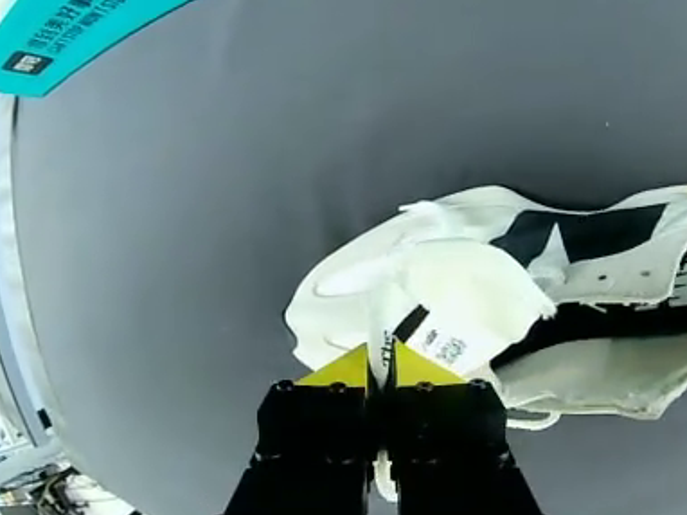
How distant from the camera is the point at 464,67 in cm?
19.5

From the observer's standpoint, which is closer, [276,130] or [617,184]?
[617,184]

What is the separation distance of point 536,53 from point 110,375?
518mm

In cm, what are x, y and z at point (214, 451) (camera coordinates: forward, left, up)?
(33.5, 13.2, -19.8)

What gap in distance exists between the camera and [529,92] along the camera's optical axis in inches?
7.28

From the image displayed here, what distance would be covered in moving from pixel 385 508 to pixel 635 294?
0.278 metres

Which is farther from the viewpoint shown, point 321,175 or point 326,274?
point 321,175

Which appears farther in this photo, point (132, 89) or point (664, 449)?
point (132, 89)

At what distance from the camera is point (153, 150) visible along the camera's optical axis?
0.947 ft

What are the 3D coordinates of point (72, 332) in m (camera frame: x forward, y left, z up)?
(0.403, 0.357, -0.112)

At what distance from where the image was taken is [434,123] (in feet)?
0.682

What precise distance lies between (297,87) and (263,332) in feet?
0.578

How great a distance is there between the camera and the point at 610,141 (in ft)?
0.568

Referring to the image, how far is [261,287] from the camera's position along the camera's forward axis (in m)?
0.270

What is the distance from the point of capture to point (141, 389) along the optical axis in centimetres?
36.0

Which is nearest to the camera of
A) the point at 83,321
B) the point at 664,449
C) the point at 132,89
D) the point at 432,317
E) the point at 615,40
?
the point at 432,317

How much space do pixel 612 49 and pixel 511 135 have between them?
8.9 centimetres

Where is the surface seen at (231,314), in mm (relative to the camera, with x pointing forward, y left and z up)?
(286, 87, -46)

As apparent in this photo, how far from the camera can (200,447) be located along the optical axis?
34.3 cm

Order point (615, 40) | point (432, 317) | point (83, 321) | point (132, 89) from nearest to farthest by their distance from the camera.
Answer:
1. point (432, 317)
2. point (615, 40)
3. point (132, 89)
4. point (83, 321)

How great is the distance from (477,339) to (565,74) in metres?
0.164

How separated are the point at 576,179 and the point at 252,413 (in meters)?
0.299

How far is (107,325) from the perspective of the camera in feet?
1.183
